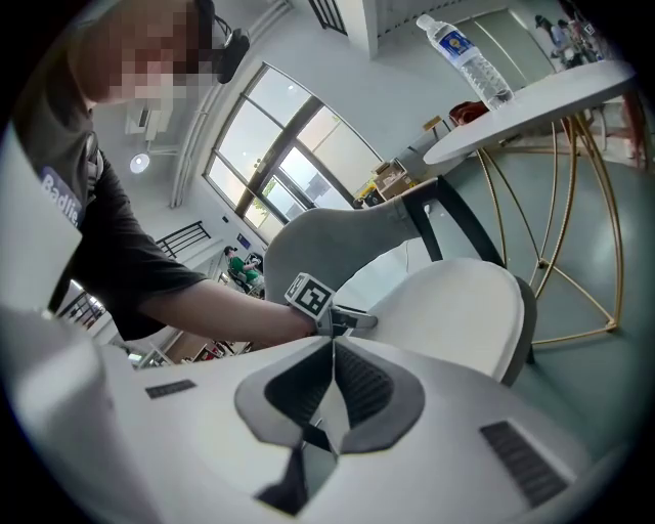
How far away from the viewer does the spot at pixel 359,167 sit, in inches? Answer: About 104.3 in.
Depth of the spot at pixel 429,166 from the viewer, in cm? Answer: 190.0 cm from the camera.
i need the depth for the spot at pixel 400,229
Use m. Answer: Roughly 0.366 m from the viewpoint.
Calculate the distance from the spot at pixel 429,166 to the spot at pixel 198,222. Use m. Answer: Roughly 5.871 m in a straight line.
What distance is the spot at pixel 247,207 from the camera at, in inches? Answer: Roughly 138.8 in.
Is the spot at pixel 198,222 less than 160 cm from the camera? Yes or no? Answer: No.
